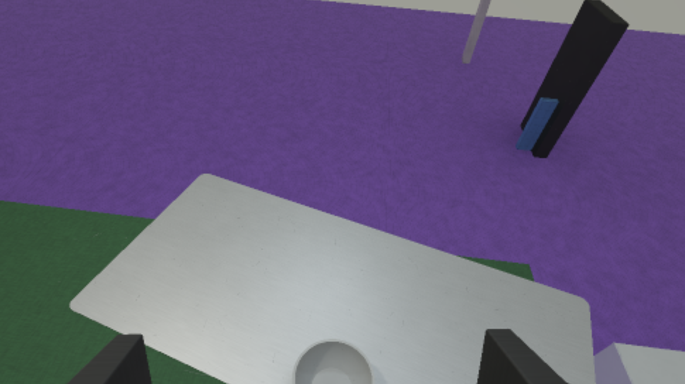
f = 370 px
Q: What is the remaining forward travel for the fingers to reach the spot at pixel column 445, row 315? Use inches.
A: ~12.9 in
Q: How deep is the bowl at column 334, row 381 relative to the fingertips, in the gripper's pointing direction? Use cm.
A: ~24.8 cm
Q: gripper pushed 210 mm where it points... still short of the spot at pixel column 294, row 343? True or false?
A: true
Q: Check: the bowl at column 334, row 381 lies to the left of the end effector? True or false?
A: false
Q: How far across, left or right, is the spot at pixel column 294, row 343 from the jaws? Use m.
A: left 0.026 m
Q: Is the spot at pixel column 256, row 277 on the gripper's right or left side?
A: left
